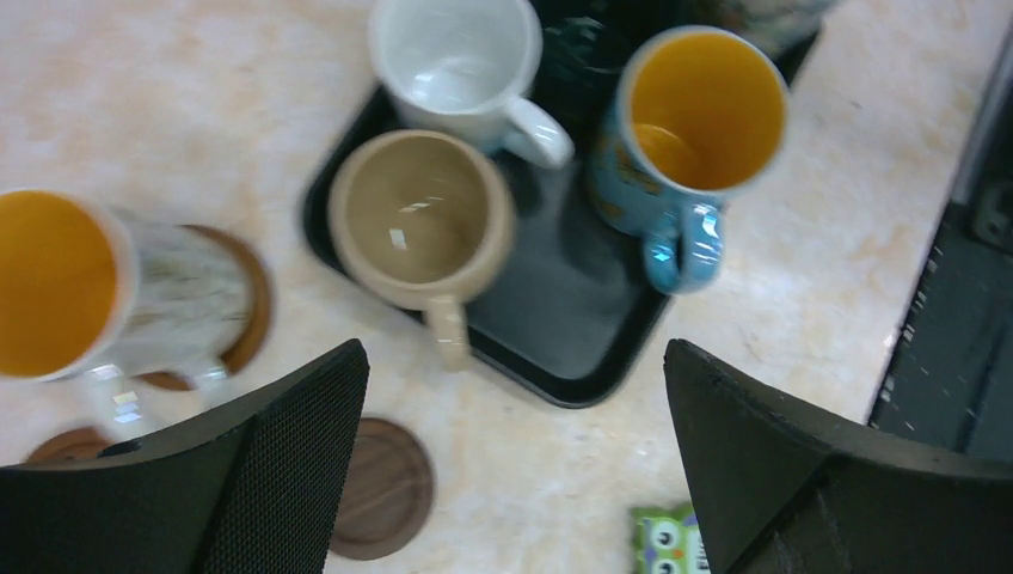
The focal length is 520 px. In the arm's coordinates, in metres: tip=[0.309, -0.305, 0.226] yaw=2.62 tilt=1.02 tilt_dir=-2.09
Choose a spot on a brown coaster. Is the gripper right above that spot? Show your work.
Brown coaster: pixel (388, 483)
Going straight down, the gripper lands at: (516, 360)
Offset right in the image ≈ -0.083 m
Offset up in the image ≈ -0.080 m
Image right, in the arm's axes = (cos(yaw), sin(yaw)) = (cos(2.62), sin(2.62)) = (-0.867, 0.498)
Image up, in the arm's axes = (-sin(yaw), cos(yaw)) = (-0.498, -0.867)
Move = offset right · image right + offset up · image up = -0.083 · (-0.867, 0.498) + (-0.080) · (-0.498, -0.867) = (0.112, 0.028) m
Goal = tip + move = (0.309, -0.305) + (0.112, 0.028) = (0.421, -0.277) m
Length of the move = √(0.112² + 0.028²) = 0.115 m
Lined up (within 0.02 m)? 0.115 ≥ 0.02, so no
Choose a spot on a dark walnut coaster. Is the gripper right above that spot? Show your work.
Dark walnut coaster: pixel (75, 445)
Going straight down, the gripper lands at: (516, 360)
Offset right in the image ≈ -0.284 m
Offset up in the image ≈ -0.056 m
Image right, in the arm's axes = (cos(yaw), sin(yaw)) = (cos(2.62), sin(2.62)) = (-0.867, 0.498)
Image up, in the arm's axes = (-sin(yaw), cos(yaw)) = (-0.498, -0.867)
Move = offset right · image right + offset up · image up = -0.284 · (-0.867, 0.498) + (-0.056) · (-0.498, -0.867) = (0.274, -0.093) m
Goal = tip + move = (0.309, -0.305) + (0.274, -0.093) = (0.583, -0.398) m
Length of the move = √(0.274² + (-0.093)²) = 0.289 m
Lined up (within 0.02 m)? 0.289 ≥ 0.02, so no
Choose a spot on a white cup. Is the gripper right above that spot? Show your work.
White cup: pixel (455, 48)
Going straight down, the gripper lands at: (516, 360)
Offset right in the image ≈ -0.038 m
Offset up in the image ≈ 0.190 m
Image right, in the arm's axes = (cos(yaw), sin(yaw)) = (cos(2.62), sin(2.62)) = (-0.867, 0.498)
Image up, in the arm's axes = (-sin(yaw), cos(yaw)) = (-0.498, -0.867)
Move = offset right · image right + offset up · image up = -0.038 · (-0.867, 0.498) + 0.190 · (-0.498, -0.867) = (-0.062, -0.184) m
Goal = tip + move = (0.309, -0.305) + (-0.062, -0.184) = (0.247, -0.489) m
Length of the move = √((-0.062)² + (-0.184)²) = 0.194 m
Lined up (within 0.02 m)? 0.194 ≥ 0.02, so no
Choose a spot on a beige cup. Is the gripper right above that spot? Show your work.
Beige cup: pixel (423, 218)
Going straight down, the gripper lands at: (516, 360)
Offset right in the image ≈ -0.064 m
Offset up in the image ≈ 0.095 m
Image right, in the arm's axes = (cos(yaw), sin(yaw)) = (cos(2.62), sin(2.62)) = (-0.867, 0.498)
Image up, in the arm's axes = (-sin(yaw), cos(yaw)) = (-0.498, -0.867)
Move = offset right · image right + offset up · image up = -0.064 · (-0.867, 0.498) + 0.095 · (-0.498, -0.867) = (0.008, -0.114) m
Goal = tip + move = (0.309, -0.305) + (0.008, -0.114) = (0.317, -0.419) m
Length of the move = √(0.008² + (-0.114)²) = 0.114 m
Lined up (within 0.02 m)? 0.114 ≥ 0.02, so no
